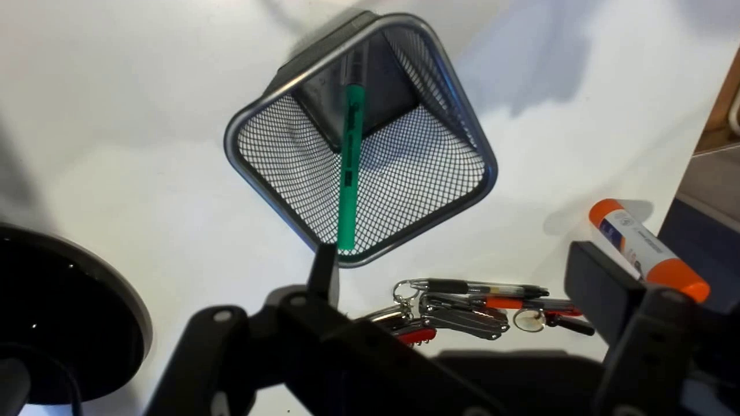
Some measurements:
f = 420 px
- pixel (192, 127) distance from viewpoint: 282 mm
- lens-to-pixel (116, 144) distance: 282 mm
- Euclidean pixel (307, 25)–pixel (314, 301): 197 mm
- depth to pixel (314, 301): 116 mm
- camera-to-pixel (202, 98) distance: 272 mm
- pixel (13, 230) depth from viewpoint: 303 mm
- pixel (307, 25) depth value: 256 mm
